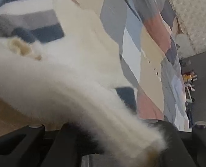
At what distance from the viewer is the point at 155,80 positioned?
1.150 metres

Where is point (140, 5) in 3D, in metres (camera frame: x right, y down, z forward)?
(0.196, -0.409, 1.154)

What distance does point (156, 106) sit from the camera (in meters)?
1.042

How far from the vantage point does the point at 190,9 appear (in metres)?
1.504

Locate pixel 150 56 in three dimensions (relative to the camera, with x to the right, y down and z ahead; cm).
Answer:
(24.6, -14.2, 118.1)

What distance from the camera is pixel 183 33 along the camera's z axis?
1649mm

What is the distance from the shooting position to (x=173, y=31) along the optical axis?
1504mm

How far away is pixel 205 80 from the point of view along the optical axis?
6.726 feet

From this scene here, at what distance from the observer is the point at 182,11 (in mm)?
1519

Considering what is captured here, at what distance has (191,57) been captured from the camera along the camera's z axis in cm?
183.7
